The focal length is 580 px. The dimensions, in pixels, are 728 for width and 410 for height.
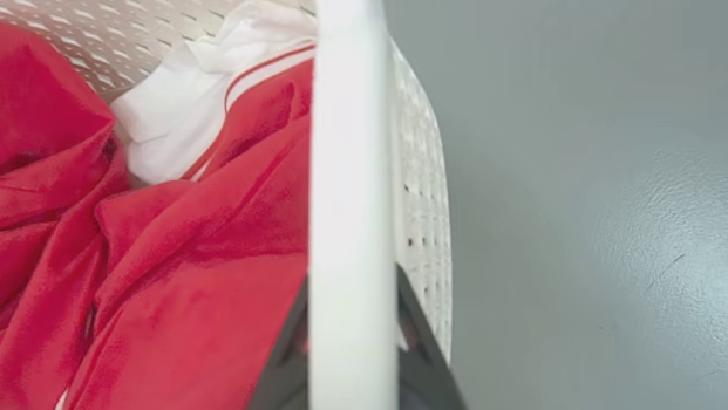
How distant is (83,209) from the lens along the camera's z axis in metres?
0.235

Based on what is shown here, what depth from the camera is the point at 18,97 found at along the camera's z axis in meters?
0.219

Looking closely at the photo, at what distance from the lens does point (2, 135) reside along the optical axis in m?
0.219

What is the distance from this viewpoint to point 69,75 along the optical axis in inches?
9.03

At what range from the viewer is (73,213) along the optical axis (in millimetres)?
233
